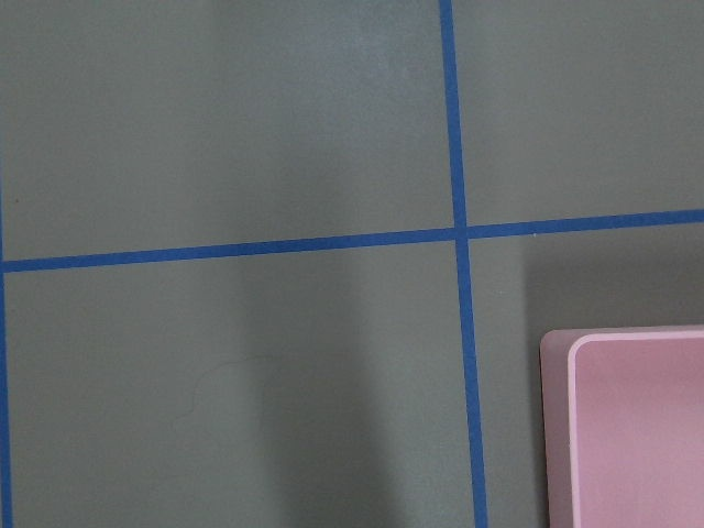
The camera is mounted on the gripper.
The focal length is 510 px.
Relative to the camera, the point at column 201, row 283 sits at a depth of 16.7in.
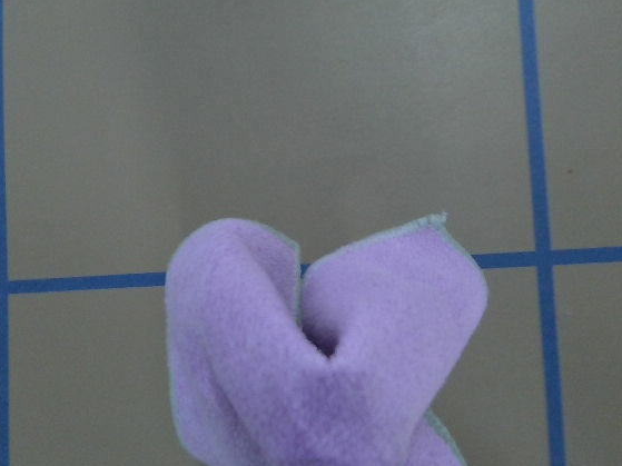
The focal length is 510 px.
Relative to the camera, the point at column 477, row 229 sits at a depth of 13.8in.
